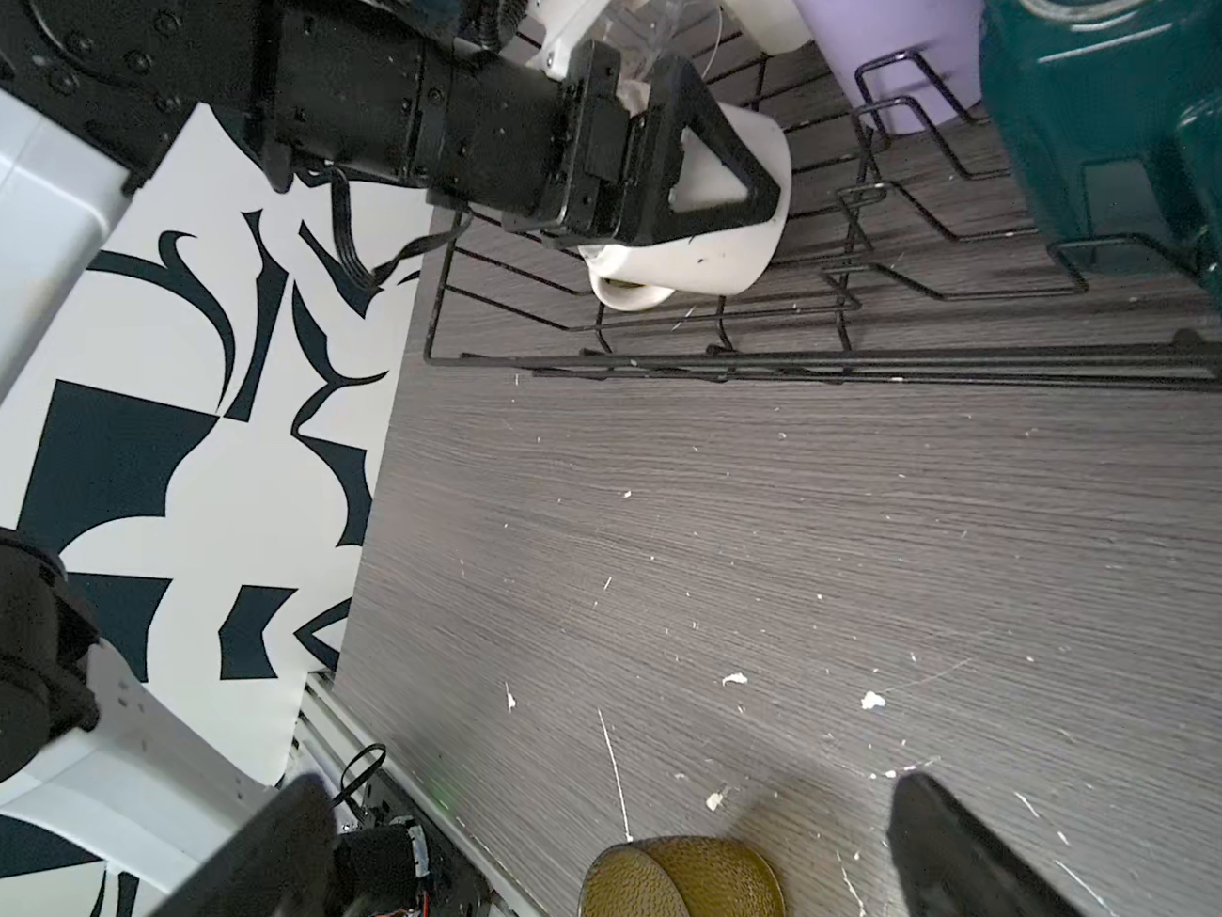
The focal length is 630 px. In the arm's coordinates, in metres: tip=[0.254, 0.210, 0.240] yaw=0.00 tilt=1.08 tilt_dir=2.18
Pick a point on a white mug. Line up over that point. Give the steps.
White mug: pixel (713, 261)
Spot straight below the gripper: (1059, 733)
Error right in the image ≈ -0.080 m
Error up in the image ≈ 0.190 m
Image right, in the arm's axes = (cos(yaw), sin(yaw)) = (cos(0.00), sin(0.00)) = (1.000, 0.000)
Image up, in the arm's axes = (-sin(yaw), cos(yaw)) = (0.000, 1.000)
Move = error right × image right + error up × image up = -0.080 × (1.000, 0.000) + 0.190 × (0.000, 1.000) = (-0.080, 0.190) m
Goal = tip + move = (0.254, 0.210) + (-0.080, 0.190) = (0.174, 0.400) m
Length of the move = √((-0.080)² + 0.190²) = 0.206 m
Already lined up (within 0.02 m)? 0.206 ≥ 0.02, so no
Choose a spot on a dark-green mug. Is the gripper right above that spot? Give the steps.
Dark-green mug: pixel (1158, 34)
Spot straight below the gripper: (1059, 733)
Error right in the image ≈ 0.082 m
Error up in the image ≈ 0.146 m
Image right, in the arm's axes = (cos(yaw), sin(yaw)) = (cos(0.00), sin(0.00)) = (1.000, 0.000)
Image up, in the arm's axes = (-sin(yaw), cos(yaw)) = (0.000, 1.000)
Move = error right × image right + error up × image up = 0.082 × (1.000, 0.000) + 0.146 × (0.000, 1.000) = (0.082, 0.146) m
Goal = tip + move = (0.254, 0.210) + (0.082, 0.146) = (0.336, 0.356) m
Length of the move = √(0.082² + 0.146²) = 0.167 m
Lined up (within 0.02 m)? 0.167 ≥ 0.02, so no
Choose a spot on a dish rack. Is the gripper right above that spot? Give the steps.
Dish rack: pixel (914, 285)
Spot straight below the gripper: (1059, 733)
Error right in the image ≈ -0.016 m
Error up in the image ≈ 0.177 m
Image right, in the arm's axes = (cos(yaw), sin(yaw)) = (cos(0.00), sin(0.00)) = (1.000, 0.000)
Image up, in the arm's axes = (-sin(yaw), cos(yaw)) = (0.000, 1.000)
Move = error right × image right + error up × image up = -0.016 × (1.000, 0.000) + 0.177 × (0.000, 1.000) = (-0.016, 0.177) m
Goal = tip + move = (0.254, 0.210) + (-0.016, 0.177) = (0.238, 0.387) m
Length of the move = √((-0.016)² + 0.177²) = 0.178 m
Lined up (within 0.02 m)? 0.178 ≥ 0.02, so no
